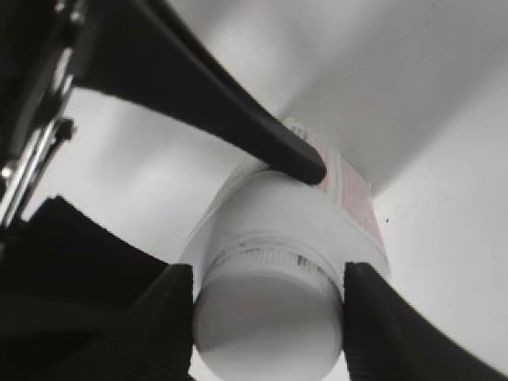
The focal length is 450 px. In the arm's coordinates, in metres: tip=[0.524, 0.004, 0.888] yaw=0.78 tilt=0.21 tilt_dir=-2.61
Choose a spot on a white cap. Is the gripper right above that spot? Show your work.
White cap: pixel (268, 329)
Spot straight below the gripper: (270, 297)
Offset right in the image ≈ 0.002 m
Offset up in the image ≈ 0.001 m
Image right, in the arm's axes = (cos(yaw), sin(yaw)) = (cos(0.78), sin(0.78)) = (0.711, 0.703)
Image up, in the arm's axes = (-sin(yaw), cos(yaw)) = (-0.703, 0.711)
Move = offset right * image right + offset up * image up = 0.002 * (0.711, 0.703) + 0.001 * (-0.703, 0.711) = (0.001, 0.002) m
New position = tip + move = (0.524, 0.004) + (0.001, 0.002) = (0.525, 0.006) m
Distance to move = sqrt(0.001^2 + 0.002^2) = 0.002 m
Lined up (within 0.02 m)? 0.002 < 0.02, so yes
